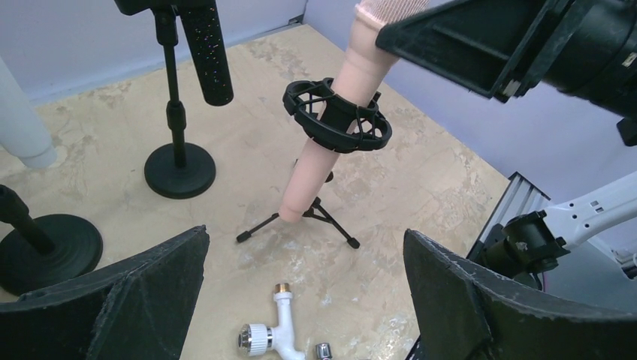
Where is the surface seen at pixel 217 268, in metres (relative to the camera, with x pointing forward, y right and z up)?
(0.468, -0.154, -0.125)

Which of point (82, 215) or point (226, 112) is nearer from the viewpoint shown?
point (82, 215)

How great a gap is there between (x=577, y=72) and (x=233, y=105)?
585 mm

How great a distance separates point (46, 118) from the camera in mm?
525

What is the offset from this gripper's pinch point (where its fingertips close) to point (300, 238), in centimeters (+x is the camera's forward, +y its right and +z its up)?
(38.6, -3.1, -6.8)

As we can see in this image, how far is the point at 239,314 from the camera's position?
441mm

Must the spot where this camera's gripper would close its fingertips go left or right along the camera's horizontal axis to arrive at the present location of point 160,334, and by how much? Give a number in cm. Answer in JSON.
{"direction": "left", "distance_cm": 4.4}

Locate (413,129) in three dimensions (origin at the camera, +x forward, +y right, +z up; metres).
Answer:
(0.792, 0.221, 0.132)

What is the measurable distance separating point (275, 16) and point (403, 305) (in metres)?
0.79

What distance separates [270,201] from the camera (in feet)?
1.83

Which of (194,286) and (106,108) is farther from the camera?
(106,108)

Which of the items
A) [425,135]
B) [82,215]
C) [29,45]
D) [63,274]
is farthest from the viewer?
[425,135]

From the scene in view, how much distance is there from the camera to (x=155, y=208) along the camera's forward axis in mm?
493

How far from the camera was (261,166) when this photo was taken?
23.47 inches

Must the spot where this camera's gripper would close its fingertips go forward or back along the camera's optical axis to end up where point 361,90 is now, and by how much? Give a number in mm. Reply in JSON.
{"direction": "forward", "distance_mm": 95}

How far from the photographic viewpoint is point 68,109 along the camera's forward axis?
54.8 cm

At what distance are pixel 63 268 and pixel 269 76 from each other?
53.9 centimetres

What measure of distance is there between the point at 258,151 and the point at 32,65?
385mm

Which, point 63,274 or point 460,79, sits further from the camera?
point 63,274

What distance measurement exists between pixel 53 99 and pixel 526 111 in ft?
3.05

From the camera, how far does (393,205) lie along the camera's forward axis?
2.078 ft

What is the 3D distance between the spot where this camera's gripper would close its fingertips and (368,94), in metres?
0.14

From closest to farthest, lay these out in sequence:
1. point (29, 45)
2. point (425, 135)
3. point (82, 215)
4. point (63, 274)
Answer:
point (63, 274) → point (82, 215) → point (29, 45) → point (425, 135)

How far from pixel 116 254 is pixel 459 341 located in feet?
1.57

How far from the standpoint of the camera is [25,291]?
1.239ft

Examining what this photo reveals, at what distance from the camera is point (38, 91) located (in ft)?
1.79

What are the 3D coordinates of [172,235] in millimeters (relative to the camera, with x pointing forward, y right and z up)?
(476, -224, -77)
